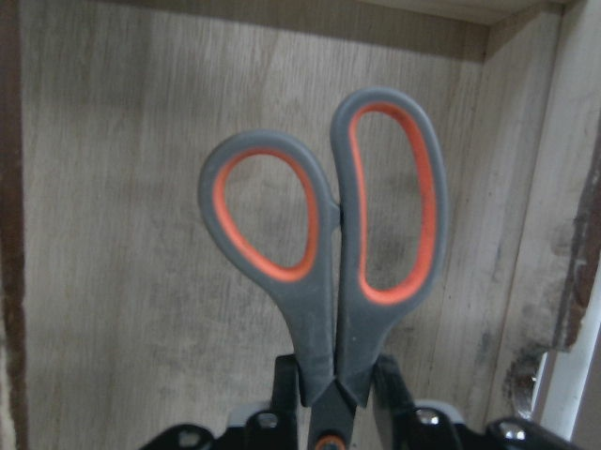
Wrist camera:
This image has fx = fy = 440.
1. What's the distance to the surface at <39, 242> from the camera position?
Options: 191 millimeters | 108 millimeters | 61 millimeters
191 millimeters
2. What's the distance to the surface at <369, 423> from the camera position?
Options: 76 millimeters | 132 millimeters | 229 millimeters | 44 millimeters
229 millimeters
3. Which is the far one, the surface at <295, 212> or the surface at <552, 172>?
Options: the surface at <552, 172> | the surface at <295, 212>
the surface at <295, 212>
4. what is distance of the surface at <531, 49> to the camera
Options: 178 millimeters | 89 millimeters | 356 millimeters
178 millimeters
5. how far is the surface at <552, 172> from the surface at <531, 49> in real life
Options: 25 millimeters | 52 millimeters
52 millimeters
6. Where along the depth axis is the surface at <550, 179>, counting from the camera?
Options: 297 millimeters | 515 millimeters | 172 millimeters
172 millimeters
